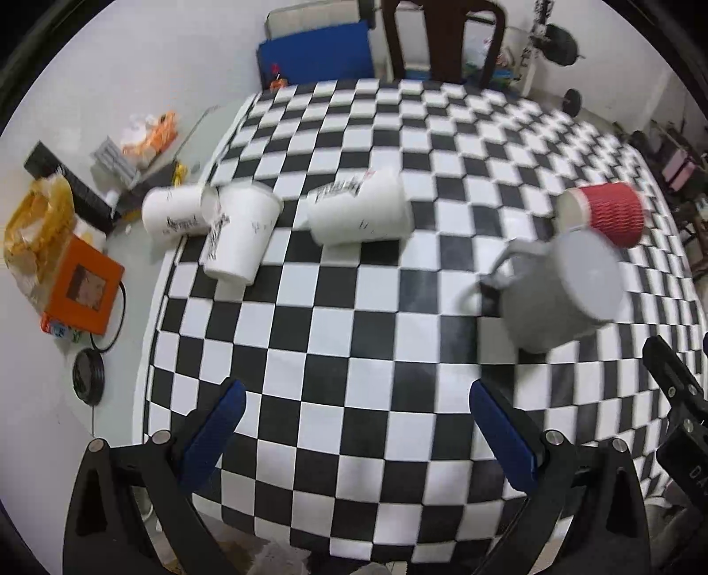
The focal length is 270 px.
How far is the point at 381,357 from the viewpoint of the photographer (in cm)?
22.3

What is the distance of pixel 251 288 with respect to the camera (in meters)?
0.257

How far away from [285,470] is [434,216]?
0.921 ft

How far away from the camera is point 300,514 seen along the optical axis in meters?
0.181

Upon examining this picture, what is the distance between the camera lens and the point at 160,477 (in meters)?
0.048

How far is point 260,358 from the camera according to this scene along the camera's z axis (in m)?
0.233

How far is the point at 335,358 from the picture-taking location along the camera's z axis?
22.6 cm

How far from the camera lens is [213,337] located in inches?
9.59

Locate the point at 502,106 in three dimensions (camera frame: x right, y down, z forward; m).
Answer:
(0.249, -0.331, 0.327)

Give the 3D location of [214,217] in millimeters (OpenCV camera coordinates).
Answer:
(-133, -77, 223)

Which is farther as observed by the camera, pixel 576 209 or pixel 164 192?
pixel 164 192

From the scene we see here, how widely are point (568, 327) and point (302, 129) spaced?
397mm

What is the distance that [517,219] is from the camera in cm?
25.3

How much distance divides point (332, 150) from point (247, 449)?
0.349 m

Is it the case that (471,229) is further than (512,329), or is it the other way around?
(471,229)

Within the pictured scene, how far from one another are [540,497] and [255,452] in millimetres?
227

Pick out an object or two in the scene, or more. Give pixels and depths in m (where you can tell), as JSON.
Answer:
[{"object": "red ribbed paper cup", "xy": [606, 212]}, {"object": "orange box", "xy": [84, 288]}, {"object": "yellow bag", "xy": [38, 221]}, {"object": "grey mug", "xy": [562, 288], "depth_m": 0.133}, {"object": "checkered table", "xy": [354, 336], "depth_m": 0.230}]

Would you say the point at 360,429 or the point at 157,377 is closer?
the point at 360,429
